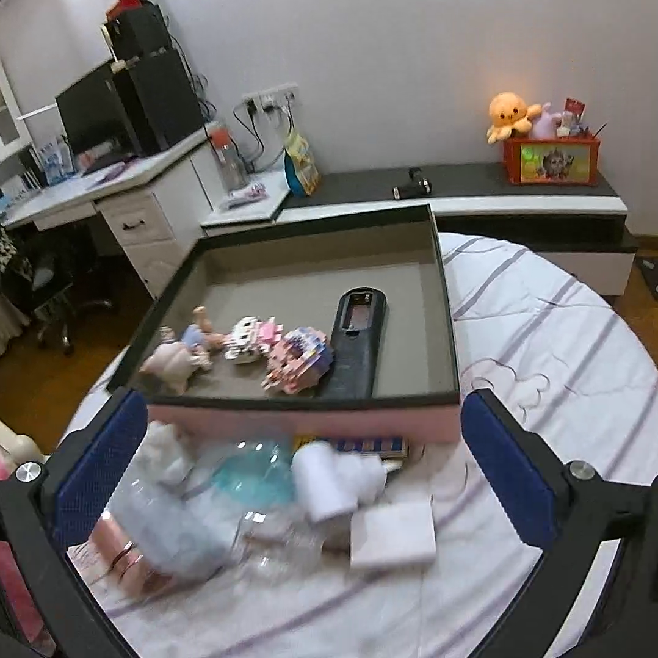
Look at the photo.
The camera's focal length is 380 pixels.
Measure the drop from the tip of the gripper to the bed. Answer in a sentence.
The fingertips are 14.0 cm off the bed.
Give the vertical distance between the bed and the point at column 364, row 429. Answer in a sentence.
Relative to the bed, the height of the point at column 364, row 429 is 2.5 cm.
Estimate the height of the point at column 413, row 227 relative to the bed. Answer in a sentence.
Relative to the bed, the height of the point at column 413, row 227 is 3.2 cm.
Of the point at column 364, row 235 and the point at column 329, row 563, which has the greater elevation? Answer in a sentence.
The one that's higher is the point at column 364, row 235.
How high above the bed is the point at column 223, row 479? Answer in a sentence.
The point at column 223, row 479 is 0.0 cm above the bed.
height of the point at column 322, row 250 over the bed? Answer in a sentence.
The point at column 322, row 250 is 1.7 cm above the bed.
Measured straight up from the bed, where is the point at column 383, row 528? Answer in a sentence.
The point at column 383, row 528 is 1.7 cm above the bed.
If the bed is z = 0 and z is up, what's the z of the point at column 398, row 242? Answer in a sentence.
The point at column 398, row 242 is 1.8 cm above the bed.
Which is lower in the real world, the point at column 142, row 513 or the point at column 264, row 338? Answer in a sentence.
Of the point at column 142, row 513 and the point at column 264, row 338, the point at column 264, row 338 is lower.
